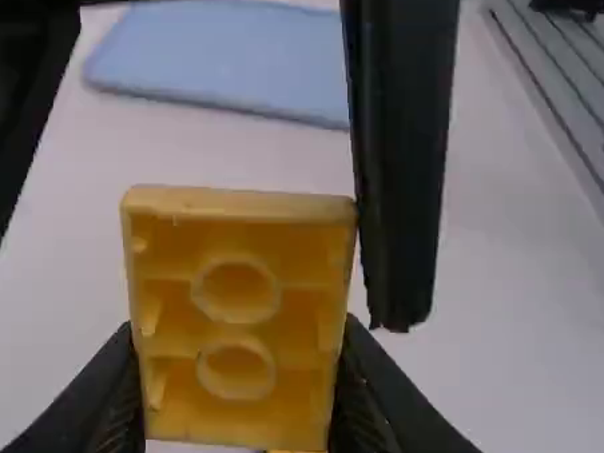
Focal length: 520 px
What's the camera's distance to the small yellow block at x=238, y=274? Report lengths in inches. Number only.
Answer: 2.9
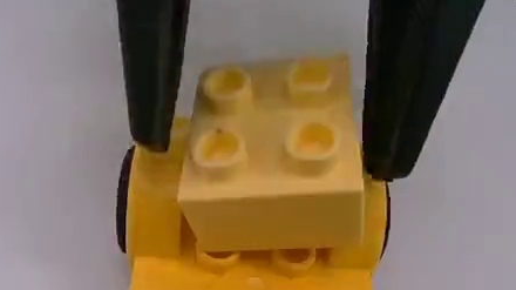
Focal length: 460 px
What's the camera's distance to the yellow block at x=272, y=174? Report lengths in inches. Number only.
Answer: 3.2
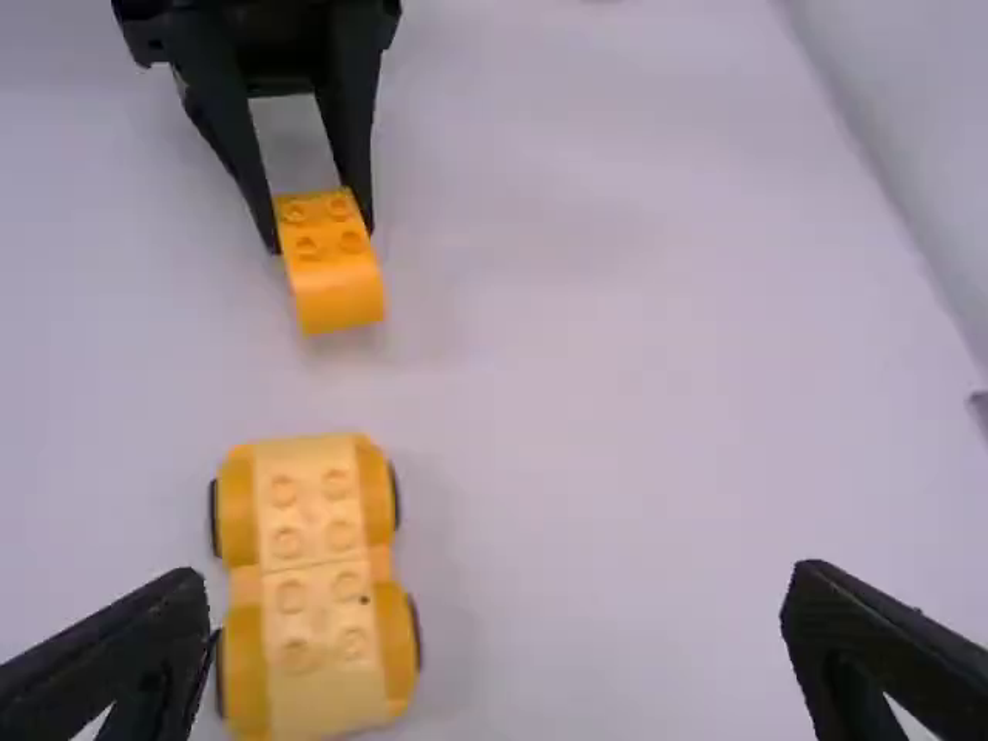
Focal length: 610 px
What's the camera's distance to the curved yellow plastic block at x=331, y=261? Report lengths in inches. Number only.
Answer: 8.5
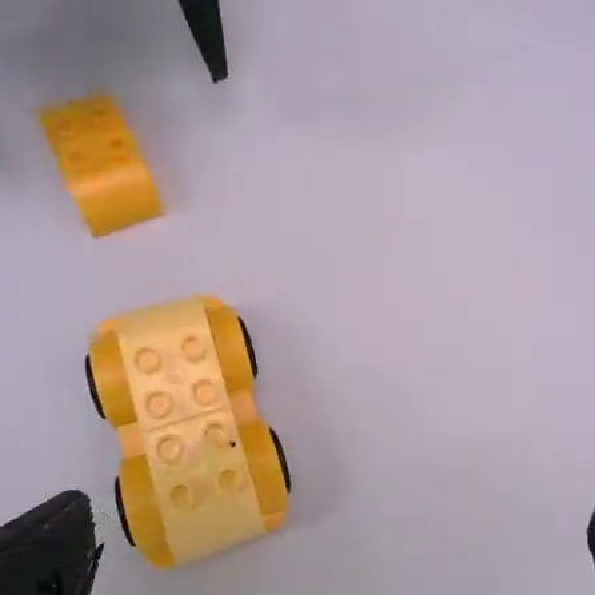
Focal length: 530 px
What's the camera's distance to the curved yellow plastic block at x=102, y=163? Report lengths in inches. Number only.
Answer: 8.4
